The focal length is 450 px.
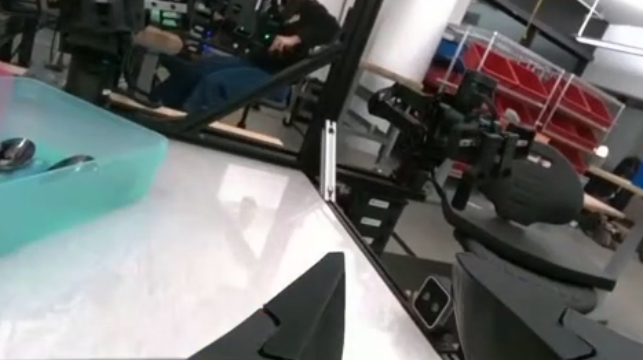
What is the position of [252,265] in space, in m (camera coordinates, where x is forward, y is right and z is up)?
(0.452, -0.068, -0.087)

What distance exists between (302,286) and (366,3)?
72.2 cm

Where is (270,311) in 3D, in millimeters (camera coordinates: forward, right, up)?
(74, -8, -22)

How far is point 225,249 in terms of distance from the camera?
1.526 feet

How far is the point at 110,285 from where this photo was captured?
35.3cm

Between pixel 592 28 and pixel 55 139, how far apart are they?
242.82 inches

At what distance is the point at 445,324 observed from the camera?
1.446 feet

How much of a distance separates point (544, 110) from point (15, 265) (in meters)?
5.57

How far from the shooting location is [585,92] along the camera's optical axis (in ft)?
16.63

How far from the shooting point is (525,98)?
495.1 cm

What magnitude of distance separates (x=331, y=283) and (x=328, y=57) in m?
0.70

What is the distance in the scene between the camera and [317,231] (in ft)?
1.94

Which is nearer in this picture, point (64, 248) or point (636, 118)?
point (64, 248)

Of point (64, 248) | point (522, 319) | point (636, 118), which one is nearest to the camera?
point (522, 319)

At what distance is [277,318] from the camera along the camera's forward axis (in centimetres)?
7.1

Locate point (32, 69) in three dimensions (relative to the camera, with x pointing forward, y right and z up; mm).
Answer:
(731, -446, 171)

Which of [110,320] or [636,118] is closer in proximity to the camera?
[110,320]

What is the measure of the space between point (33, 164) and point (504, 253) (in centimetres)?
122.5

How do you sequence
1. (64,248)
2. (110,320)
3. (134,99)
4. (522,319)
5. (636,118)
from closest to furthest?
(522,319) < (110,320) < (64,248) < (134,99) < (636,118)

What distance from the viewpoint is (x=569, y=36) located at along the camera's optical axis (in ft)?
17.70

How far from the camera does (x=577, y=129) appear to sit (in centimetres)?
518.1

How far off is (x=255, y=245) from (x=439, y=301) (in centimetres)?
20.6
